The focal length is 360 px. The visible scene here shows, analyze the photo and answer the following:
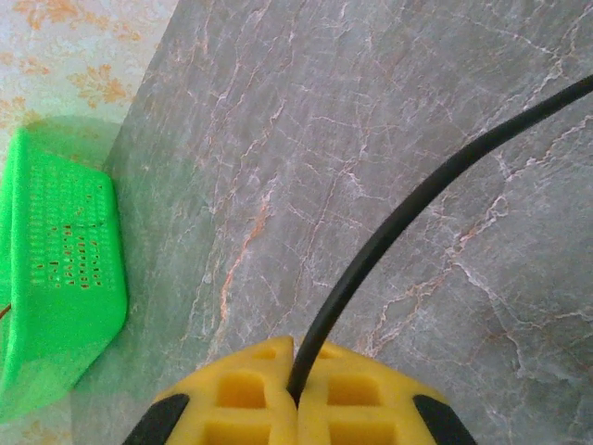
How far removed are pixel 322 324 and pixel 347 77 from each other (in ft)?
0.46

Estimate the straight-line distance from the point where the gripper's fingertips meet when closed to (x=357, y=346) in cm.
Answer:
7.0

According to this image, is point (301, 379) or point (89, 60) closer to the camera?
point (301, 379)

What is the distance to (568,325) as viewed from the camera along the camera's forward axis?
0.10 m

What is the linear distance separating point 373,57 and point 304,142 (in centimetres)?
5.3

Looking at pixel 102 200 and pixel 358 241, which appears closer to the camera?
pixel 358 241

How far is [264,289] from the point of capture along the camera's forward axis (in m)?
0.20

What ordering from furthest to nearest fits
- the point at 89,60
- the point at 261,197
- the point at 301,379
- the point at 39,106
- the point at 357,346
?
the point at 39,106, the point at 89,60, the point at 261,197, the point at 357,346, the point at 301,379

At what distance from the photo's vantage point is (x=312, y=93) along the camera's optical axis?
0.616 feet

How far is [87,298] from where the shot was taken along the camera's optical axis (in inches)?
12.89

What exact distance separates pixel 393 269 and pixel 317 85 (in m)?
0.10

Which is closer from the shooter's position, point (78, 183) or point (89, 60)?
point (89, 60)

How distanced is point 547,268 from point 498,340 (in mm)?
28

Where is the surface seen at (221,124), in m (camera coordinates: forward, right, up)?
(0.254, -0.055, 0.066)

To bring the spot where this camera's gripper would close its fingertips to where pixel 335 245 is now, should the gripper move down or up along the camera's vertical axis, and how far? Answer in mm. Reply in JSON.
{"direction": "up", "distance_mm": 23}

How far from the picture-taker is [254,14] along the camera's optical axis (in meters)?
0.23

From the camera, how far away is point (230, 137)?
24.4cm

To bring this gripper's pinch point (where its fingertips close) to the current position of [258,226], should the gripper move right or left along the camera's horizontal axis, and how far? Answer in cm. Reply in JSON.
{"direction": "left", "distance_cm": 2.5}

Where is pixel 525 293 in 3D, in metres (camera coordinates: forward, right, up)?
(0.111, 0.070, -0.023)

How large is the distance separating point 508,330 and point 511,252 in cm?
2.5

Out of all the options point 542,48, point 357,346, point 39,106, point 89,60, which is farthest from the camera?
point 39,106

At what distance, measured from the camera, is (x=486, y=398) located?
0.383 ft

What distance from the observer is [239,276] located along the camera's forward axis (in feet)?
0.74

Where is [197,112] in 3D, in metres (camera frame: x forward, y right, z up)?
(0.282, -0.080, 0.083)

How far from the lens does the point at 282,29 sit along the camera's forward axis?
21.1 cm

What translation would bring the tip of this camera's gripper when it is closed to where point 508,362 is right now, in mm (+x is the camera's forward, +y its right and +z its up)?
(20, 65, -10)

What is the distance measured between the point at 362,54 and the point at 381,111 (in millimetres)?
31
